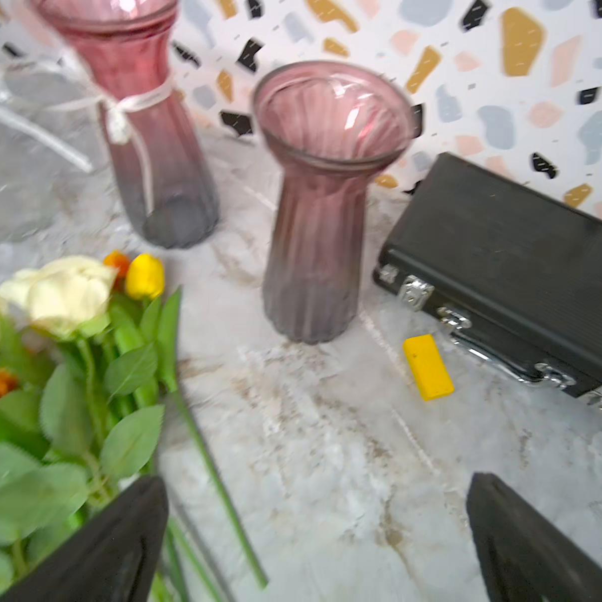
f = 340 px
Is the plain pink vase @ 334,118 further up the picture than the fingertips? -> yes
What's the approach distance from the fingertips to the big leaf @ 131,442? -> 118mm
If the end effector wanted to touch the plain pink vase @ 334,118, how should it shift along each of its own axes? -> right 8mm, up 88mm and forward 184mm
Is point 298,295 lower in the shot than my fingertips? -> no
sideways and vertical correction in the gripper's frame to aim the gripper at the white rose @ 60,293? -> left 208mm and down 29mm
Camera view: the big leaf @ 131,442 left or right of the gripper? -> left
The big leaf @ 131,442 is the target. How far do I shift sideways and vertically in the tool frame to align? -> left 143mm and down 115mm
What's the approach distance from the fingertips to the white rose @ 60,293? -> 178mm
